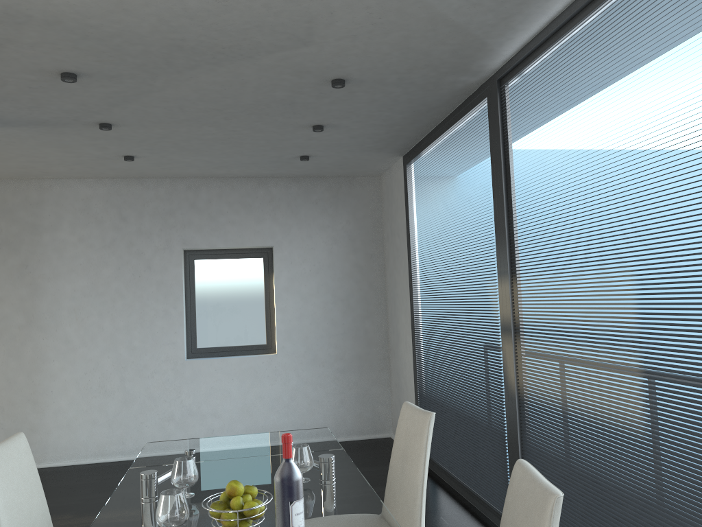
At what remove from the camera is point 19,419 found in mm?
5634

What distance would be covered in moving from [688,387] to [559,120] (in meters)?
1.38

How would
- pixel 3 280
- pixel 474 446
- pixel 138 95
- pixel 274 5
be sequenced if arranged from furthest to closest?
1. pixel 3 280
2. pixel 474 446
3. pixel 138 95
4. pixel 274 5

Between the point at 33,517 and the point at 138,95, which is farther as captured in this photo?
the point at 138,95

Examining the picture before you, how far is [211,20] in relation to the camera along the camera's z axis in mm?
2741

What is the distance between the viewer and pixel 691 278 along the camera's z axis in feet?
6.89

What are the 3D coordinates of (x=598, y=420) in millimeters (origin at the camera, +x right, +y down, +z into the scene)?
(1066, 677, 2615)

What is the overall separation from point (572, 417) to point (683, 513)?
0.77 m

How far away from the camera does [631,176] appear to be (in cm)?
240

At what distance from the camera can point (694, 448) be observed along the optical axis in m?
2.08

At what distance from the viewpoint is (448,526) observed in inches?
147

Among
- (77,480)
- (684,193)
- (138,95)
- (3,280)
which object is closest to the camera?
(684,193)

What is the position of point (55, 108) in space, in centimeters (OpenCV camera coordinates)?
(-186, -97, 383)

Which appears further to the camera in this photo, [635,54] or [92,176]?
[92,176]

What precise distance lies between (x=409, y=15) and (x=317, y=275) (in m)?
3.72

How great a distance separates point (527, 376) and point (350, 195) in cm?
348

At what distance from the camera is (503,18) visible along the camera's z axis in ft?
9.35

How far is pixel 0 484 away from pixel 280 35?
7.25 ft

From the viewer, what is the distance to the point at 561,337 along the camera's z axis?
2928 mm

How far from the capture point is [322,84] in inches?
142

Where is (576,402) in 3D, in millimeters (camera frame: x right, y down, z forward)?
(1057, 650, 2845)

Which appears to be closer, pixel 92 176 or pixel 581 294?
pixel 581 294

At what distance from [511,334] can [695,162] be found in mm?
1594
